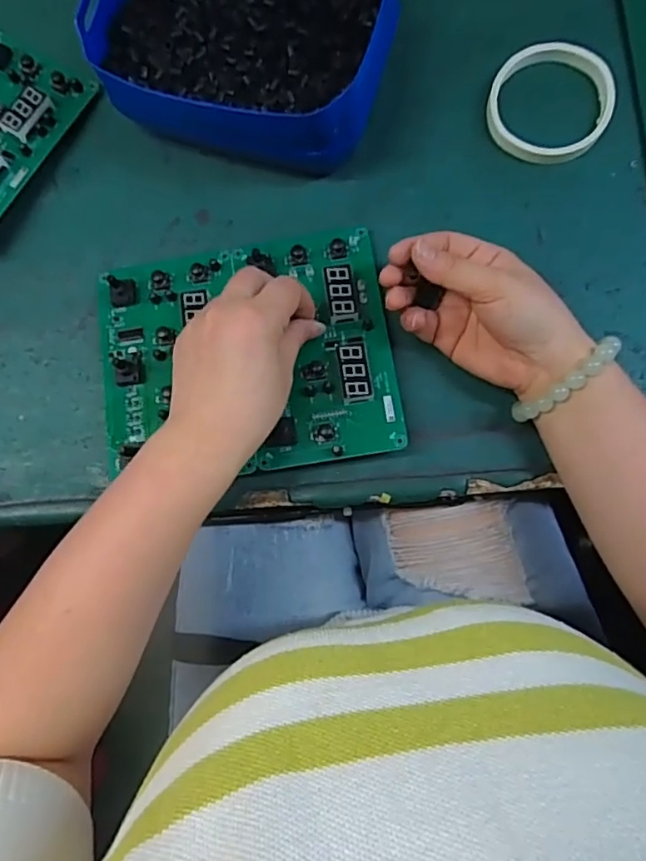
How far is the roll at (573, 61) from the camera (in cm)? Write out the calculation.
Edge pixels: (486, 103), (615, 103)
True span ≈ 9.4 cm
Apparent span = 615 − 486 = 129 px
Focal length ≈ 590 px
Distance from the camera = focal length × true span / apparent span = 590 × 9.4 / 129 = 43.0 cm
